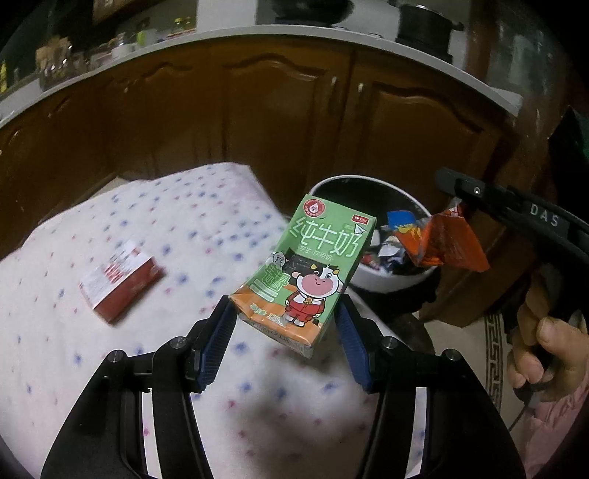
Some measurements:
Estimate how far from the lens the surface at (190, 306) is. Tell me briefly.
About 204 millimeters from the camera.
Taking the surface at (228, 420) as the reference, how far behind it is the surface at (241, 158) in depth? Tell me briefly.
by 637 millimeters
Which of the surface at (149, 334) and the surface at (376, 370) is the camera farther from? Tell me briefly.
The surface at (149, 334).
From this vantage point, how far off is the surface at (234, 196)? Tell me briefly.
The surface at (234, 196) sits about 328 millimeters away.
